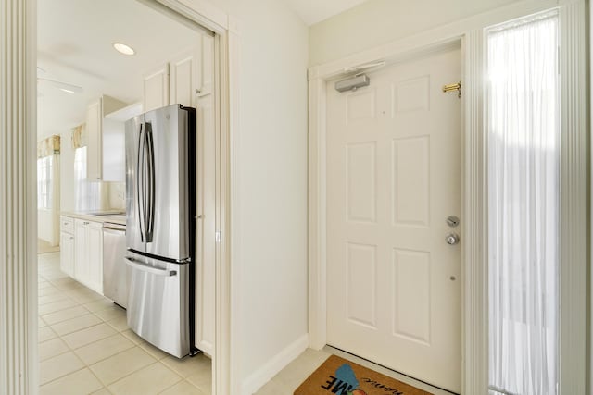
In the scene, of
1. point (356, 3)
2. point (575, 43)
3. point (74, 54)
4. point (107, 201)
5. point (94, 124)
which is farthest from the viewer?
point (107, 201)

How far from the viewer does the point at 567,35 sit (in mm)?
1300

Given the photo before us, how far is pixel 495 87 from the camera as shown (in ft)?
4.89

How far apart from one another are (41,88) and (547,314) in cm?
525

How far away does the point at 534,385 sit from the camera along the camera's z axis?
1.40m

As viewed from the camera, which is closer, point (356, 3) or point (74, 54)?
point (356, 3)

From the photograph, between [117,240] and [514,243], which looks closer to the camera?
[514,243]

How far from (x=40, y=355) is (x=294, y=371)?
193 centimetres

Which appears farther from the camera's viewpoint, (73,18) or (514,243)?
(73,18)

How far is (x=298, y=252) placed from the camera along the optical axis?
211 cm

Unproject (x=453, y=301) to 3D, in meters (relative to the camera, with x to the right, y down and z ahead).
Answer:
(0.96, 0.63, 1.65)

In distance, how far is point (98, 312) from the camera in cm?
280

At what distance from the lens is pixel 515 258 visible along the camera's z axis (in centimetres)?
143

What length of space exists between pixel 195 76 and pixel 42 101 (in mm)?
3361

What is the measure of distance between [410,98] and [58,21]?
2.65 metres

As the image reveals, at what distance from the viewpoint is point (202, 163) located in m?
1.96

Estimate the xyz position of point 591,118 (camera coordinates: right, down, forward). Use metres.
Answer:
(1.35, -0.36, 1.24)

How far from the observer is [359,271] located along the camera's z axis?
6.62 feet

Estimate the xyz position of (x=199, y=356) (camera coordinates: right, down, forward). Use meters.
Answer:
(-0.74, 1.22, 2.07)

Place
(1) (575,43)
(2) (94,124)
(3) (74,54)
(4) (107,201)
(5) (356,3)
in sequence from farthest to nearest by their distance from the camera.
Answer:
(4) (107,201), (2) (94,124), (3) (74,54), (5) (356,3), (1) (575,43)

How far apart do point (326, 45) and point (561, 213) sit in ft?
5.96

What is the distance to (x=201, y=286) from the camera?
198 cm

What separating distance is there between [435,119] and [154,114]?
2016mm
